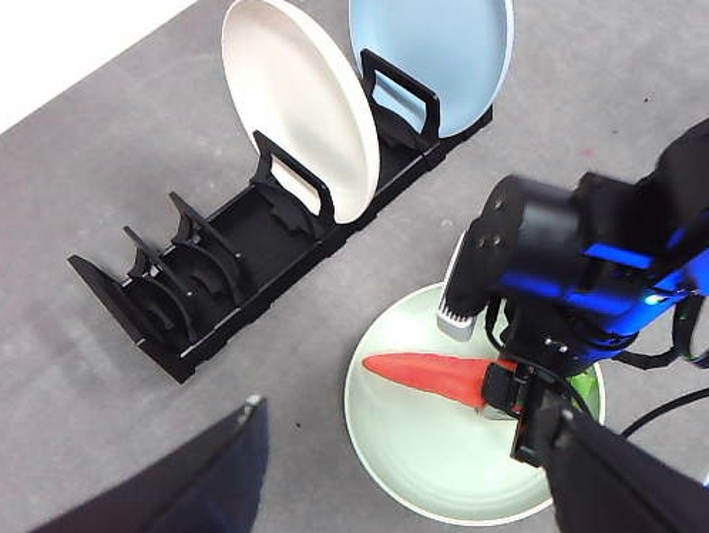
The nearer to the camera, of the carrot at (415, 372) and the rack at (224, 278), is the carrot.
The distance between the lens and the cream-white plate at (293, 99) is 23in.
Looking through the camera, the surface at (323, 252) is about 24in away.
The carrot at (415, 372) and the rack at (224, 278) sit about 8in from each other.
The distance separating the cream-white plate at (293, 99) and the surface at (123, 270) is roughly 9in.
The 3D distance between the blue plate at (429, 29) and the surface at (192, 32) comes to 14in.
The blue plate at (429, 29) has a depth from the camera of 25in.
